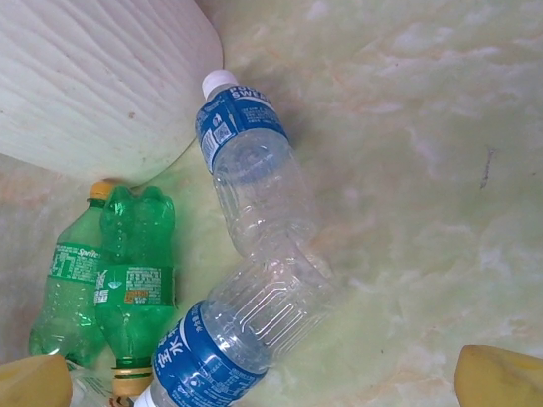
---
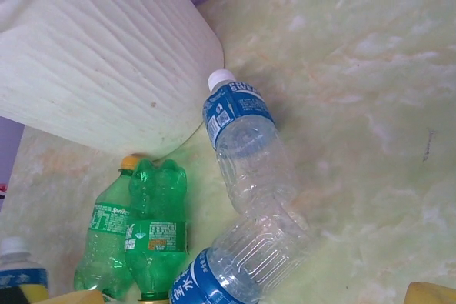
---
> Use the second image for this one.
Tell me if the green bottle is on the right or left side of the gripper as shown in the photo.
Left.
